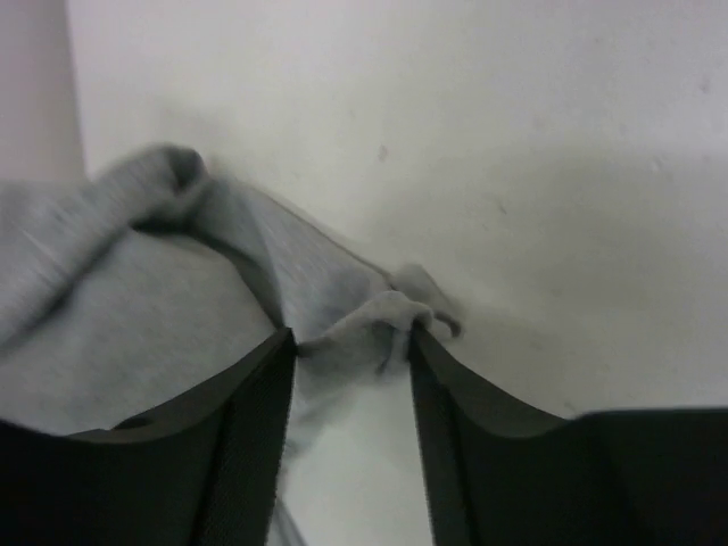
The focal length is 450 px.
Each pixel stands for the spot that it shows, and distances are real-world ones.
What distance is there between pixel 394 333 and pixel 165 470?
113 mm

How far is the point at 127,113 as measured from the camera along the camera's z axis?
34.4 cm

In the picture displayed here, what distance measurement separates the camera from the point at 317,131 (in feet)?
0.640

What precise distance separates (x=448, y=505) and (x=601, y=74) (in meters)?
0.111

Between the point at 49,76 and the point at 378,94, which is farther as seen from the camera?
the point at 49,76

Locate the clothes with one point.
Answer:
(148,319)

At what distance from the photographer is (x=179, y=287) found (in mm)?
234

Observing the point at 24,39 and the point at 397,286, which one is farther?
the point at 24,39

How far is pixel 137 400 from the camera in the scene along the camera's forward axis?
8.85 inches

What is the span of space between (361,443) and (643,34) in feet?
0.611

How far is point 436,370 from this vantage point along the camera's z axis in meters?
0.103

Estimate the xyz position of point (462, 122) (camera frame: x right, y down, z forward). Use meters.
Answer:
(0.032, -0.051, 0.146)

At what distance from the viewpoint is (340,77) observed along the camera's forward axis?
181 mm

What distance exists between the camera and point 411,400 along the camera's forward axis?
18.4 cm

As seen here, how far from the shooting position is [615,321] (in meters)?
0.124

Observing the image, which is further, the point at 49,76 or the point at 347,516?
the point at 49,76

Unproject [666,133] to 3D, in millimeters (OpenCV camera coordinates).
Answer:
(74, -35, 108)

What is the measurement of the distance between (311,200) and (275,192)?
1.10 inches
